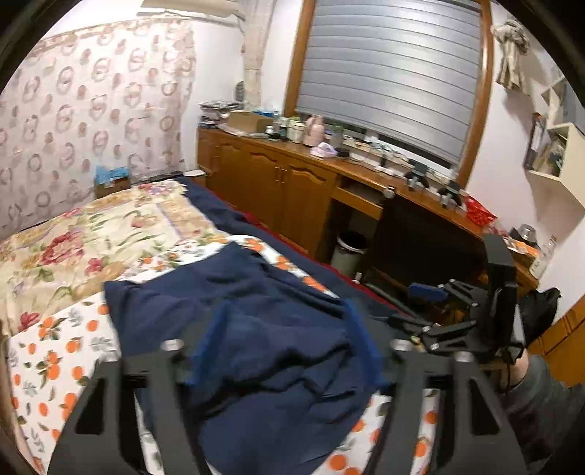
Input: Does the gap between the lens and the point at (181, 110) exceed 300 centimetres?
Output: No.
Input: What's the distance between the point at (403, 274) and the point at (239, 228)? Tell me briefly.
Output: Close to 68.0 centimetres.
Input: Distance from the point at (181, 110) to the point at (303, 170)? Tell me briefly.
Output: Around 127.1 centimetres.
